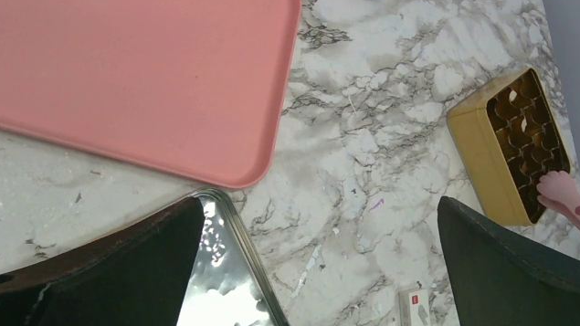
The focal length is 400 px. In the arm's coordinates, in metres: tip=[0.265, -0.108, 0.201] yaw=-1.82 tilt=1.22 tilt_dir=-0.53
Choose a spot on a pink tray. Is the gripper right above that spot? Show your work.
Pink tray: at (122, 29)
Going straight down, the gripper lands at: (174, 232)
Gap right in the picture ≈ -0.053 m
Gap up in the picture ≈ 0.145 m
Picture right, in the arm's axes = (cos(yaw), sin(yaw)) = (cos(-1.82), sin(-1.82)) = (-0.247, -0.969)
Picture up, in the arm's axes = (-sin(yaw), cos(yaw)) = (0.969, -0.247)
Move = gap right × picture right + gap up × picture up = -0.053 × (-0.247, -0.969) + 0.145 × (0.969, -0.247) = (0.154, 0.016) m
Target = tip + move = (0.265, -0.108) + (0.154, 0.016) = (0.419, -0.092) m
Distance to move = √(0.154² + 0.016²) = 0.155 m
Lined up (within 0.02 m)? 0.155 ≥ 0.02, so no
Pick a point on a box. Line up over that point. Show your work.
Box: at (413, 299)
Going straight down, the gripper lands at: (174, 232)
Gap right in the picture ≈ 0.246 m
Gap up in the picture ≈ -0.061 m
Picture right, in the arm's axes = (cos(yaw), sin(yaw)) = (cos(-1.82), sin(-1.82)) = (-0.247, -0.969)
Picture up, in the arm's axes = (-sin(yaw), cos(yaw)) = (0.969, -0.247)
Move = gap right × picture right + gap up × picture up = 0.246 × (-0.247, -0.969) + (-0.061) × (0.969, -0.247) = (-0.120, -0.223) m
Target = tip + move = (0.265, -0.108) + (-0.120, -0.223) = (0.145, -0.331) m
Distance to move = √((-0.120)² + (-0.223)²) = 0.253 m
Lined up before moving (within 0.02 m)? 0.253 ≥ 0.02, so no
